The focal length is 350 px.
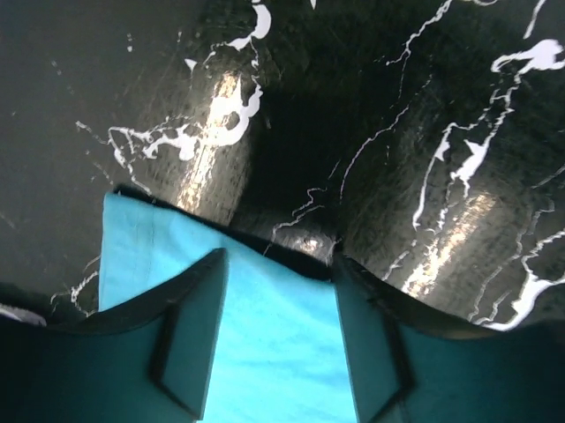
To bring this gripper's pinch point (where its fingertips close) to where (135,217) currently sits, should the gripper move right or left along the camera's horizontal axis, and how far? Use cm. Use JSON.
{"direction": "left", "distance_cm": 6.3}

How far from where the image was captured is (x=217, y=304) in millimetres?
133

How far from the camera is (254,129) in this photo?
13.0 centimetres

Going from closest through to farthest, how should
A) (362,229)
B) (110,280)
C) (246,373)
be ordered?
(362,229) < (110,280) < (246,373)

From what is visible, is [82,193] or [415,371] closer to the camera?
[415,371]

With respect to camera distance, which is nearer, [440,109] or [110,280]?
[440,109]

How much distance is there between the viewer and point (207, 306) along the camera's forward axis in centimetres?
11.3

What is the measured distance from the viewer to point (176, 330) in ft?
0.266

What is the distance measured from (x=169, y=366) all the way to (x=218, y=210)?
0.079 metres

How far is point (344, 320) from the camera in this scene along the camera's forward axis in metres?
0.131

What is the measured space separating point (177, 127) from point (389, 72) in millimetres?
80

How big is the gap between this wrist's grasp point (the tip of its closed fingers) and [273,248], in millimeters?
6

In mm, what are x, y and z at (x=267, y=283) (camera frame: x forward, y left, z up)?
(160, 8, -32)

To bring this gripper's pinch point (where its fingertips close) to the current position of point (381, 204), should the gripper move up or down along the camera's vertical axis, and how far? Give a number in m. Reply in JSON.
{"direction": "up", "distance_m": 0.023}

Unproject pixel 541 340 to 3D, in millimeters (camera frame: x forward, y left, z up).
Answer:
(38, -29, -14)

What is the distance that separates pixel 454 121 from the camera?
123mm

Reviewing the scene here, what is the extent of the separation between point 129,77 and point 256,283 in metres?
0.100

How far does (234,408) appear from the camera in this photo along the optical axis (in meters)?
0.204

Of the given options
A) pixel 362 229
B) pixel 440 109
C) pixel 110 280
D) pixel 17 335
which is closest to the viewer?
pixel 17 335

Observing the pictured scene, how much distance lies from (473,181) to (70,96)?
0.520 ft

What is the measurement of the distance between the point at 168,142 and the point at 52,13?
5.7cm

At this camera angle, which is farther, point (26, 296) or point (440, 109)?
point (26, 296)

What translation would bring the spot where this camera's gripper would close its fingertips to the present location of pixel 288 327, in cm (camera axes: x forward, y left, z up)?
(2.2, -0.4, -3.7)

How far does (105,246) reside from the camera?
15.8 cm

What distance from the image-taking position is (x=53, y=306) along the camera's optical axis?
7.14 inches

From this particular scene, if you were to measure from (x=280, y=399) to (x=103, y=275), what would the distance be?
0.390 feet

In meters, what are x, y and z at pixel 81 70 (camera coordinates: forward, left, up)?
(0.126, 0.075, 0.053)
